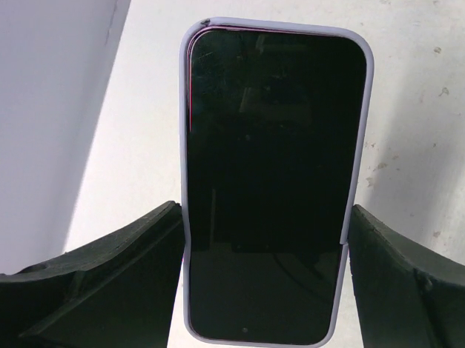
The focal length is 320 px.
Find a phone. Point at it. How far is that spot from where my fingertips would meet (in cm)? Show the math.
Where the fingertips would meet: at (265, 210), depth ≈ 14.9 cm
Phone: at (276, 77), depth ≈ 12.0 cm
Ahead = object depth - fingertip depth = 12.0 - 14.9 = -2.9 cm
Right of the fingertips ≈ 0.5 cm
Down from the fingertips ≈ -5.3 cm
Straight-line distance = √(ahead² + right² + down²) = √((-2.9)² + 0.5² + (-5.3)²) = 6.1 cm
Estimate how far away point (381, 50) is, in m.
0.29
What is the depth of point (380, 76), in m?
0.29
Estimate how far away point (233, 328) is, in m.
0.15
